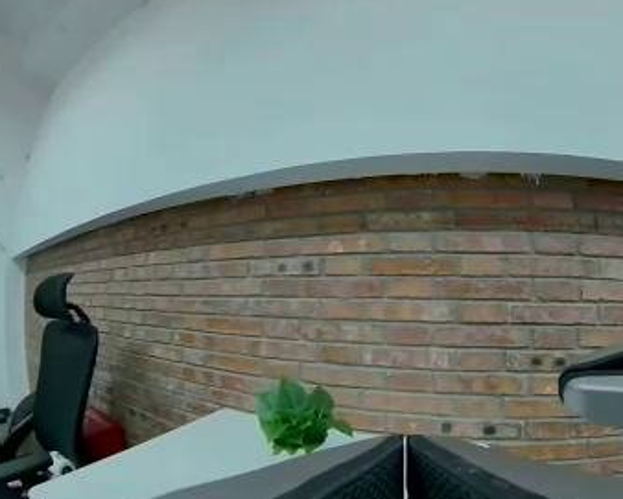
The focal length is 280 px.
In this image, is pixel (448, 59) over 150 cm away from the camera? No.
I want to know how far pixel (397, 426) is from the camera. 0.612 m.
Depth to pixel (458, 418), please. 0.542 m.
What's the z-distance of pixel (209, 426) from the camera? 0.743 m.
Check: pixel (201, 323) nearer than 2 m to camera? Yes.
